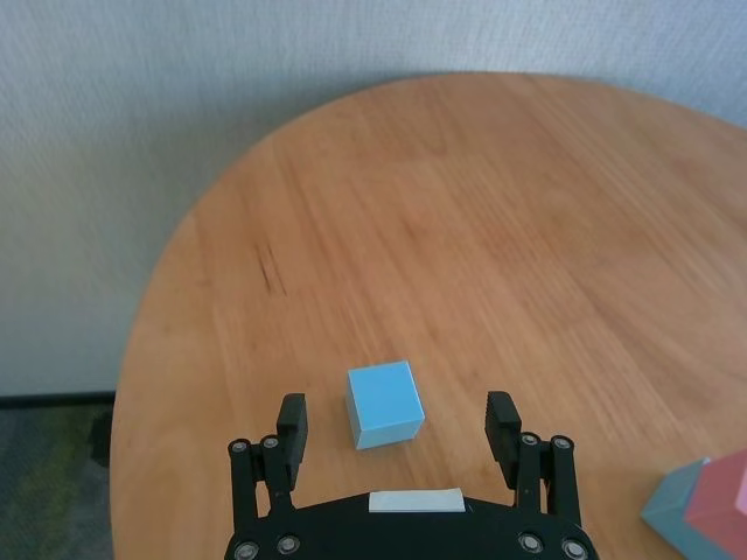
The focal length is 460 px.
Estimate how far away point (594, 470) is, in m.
0.231
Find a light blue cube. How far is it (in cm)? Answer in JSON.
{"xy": [385, 408], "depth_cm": 20.9}
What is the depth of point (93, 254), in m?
0.611
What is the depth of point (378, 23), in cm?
40.5
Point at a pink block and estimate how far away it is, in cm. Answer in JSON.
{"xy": [717, 508], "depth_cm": 17.6}
